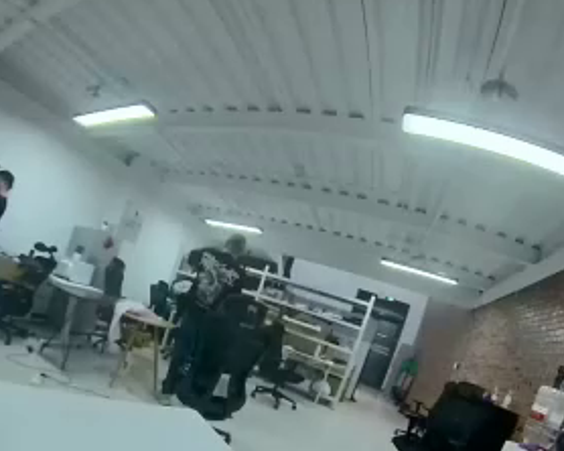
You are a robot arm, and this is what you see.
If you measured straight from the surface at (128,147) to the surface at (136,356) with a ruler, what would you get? 9.8 feet
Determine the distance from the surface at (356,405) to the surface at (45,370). 16.4 feet
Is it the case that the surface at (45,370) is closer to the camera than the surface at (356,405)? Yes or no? yes
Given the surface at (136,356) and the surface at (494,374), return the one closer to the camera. the surface at (494,374)
